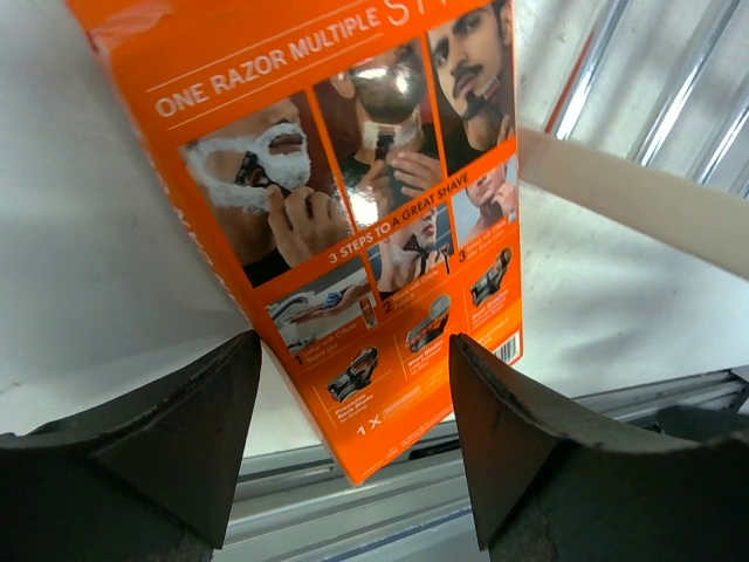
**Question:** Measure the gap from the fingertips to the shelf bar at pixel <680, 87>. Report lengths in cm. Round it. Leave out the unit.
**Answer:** 20

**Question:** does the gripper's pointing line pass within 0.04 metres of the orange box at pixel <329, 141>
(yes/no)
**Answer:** No

